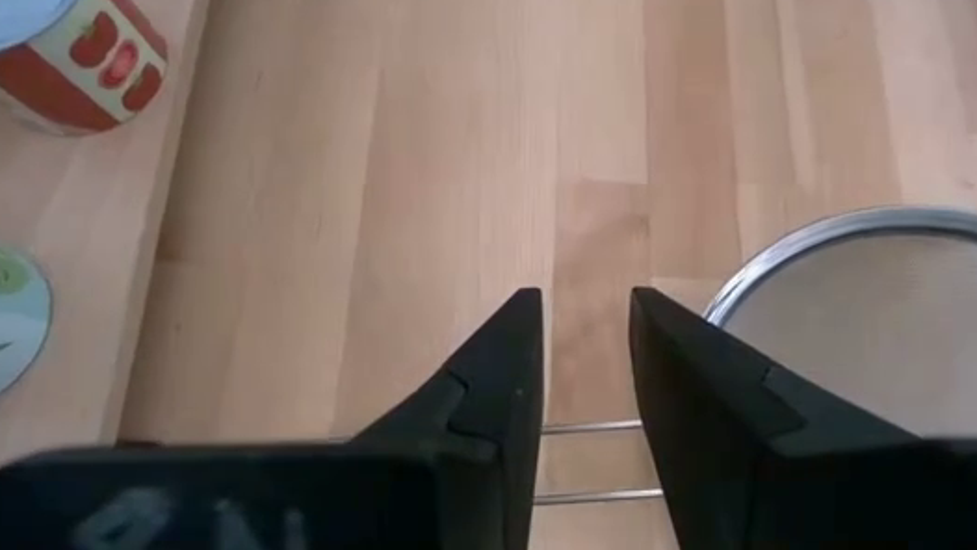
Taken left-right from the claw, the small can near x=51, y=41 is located 17 cm left.
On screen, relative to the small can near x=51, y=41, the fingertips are lower.
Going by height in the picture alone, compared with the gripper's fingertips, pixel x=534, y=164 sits higher.
